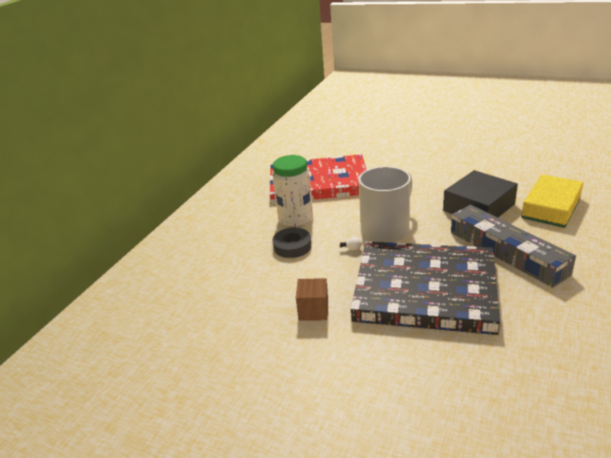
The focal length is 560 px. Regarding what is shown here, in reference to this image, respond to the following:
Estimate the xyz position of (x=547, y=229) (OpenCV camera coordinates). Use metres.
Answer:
(0.415, 0.001, 0.983)

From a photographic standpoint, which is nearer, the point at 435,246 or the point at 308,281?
the point at 308,281

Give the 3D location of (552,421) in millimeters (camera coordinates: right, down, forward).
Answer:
(286, 223, 665)

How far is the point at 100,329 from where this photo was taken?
860mm

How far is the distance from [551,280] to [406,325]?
0.768 ft

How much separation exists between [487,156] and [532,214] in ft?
0.860

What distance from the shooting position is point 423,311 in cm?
79.8

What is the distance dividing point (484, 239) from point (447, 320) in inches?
8.15

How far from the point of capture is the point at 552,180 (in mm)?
1049

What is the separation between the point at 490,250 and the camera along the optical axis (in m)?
0.904

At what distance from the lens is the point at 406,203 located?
3.165ft

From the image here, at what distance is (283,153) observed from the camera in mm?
1331

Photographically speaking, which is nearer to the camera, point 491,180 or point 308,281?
point 308,281

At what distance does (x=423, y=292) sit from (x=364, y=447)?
0.261 m

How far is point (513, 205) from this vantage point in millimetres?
1052

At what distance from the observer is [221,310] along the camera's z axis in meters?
0.875

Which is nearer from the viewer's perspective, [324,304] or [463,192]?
[324,304]

